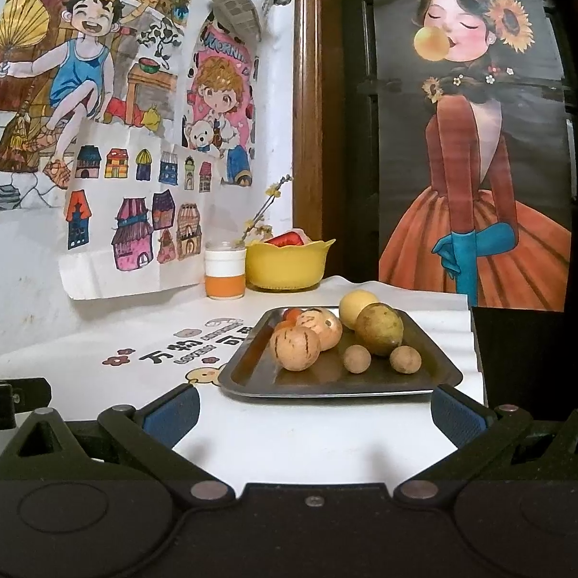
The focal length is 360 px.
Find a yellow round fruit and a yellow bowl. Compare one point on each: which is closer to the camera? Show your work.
Yellow round fruit: pixel (325, 321), depth ≈ 38.9 cm
Yellow bowl: pixel (291, 267), depth ≈ 70.8 cm
Depths: 38.9 < 70.8
Closer: yellow round fruit
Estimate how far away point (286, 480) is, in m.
0.182
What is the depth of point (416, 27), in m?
0.863
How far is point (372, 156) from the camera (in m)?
1.002
